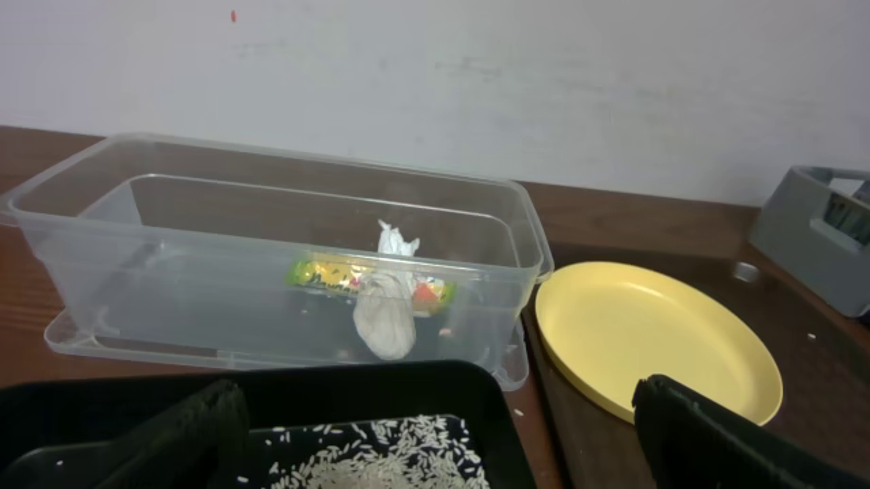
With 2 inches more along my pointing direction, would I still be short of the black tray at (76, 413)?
Yes
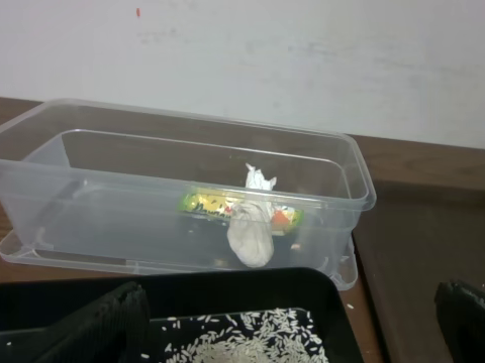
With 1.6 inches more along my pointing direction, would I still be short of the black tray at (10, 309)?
Yes
